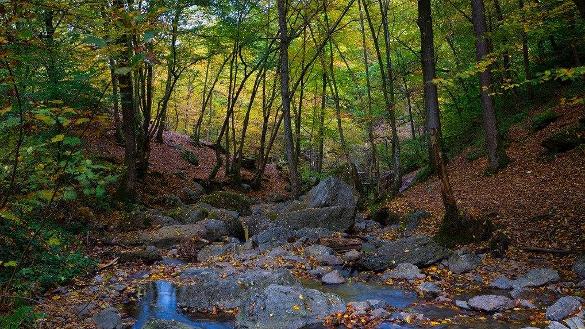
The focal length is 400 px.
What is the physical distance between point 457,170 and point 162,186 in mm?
11093

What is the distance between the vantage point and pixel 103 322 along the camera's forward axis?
15.1ft

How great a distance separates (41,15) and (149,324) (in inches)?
188

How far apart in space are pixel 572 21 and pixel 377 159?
7826mm

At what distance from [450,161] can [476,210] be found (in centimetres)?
741

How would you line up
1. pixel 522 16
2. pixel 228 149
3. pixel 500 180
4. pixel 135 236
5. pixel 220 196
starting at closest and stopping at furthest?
pixel 522 16, pixel 135 236, pixel 500 180, pixel 220 196, pixel 228 149

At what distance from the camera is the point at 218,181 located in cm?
1968

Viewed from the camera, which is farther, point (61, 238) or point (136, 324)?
point (61, 238)

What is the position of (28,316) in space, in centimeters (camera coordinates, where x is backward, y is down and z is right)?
(-348, 130, -226)

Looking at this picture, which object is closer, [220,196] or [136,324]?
[136,324]

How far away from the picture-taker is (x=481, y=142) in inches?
609

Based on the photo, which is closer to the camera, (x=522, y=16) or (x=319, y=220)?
(x=522, y=16)

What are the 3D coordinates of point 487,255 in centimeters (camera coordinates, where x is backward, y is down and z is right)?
(-705, 158, 337)

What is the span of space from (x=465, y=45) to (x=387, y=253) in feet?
38.6

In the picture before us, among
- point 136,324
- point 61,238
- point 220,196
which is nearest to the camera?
point 136,324

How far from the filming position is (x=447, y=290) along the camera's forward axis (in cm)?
588

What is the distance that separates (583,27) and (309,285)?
11078 mm

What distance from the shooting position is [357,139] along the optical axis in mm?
26540

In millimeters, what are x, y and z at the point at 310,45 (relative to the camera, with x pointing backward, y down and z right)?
(-18648, -5563, 815)

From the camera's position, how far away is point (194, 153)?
22.5 meters

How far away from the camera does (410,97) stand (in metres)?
21.4

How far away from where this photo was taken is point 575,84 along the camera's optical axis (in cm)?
1343

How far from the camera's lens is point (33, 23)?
709 centimetres
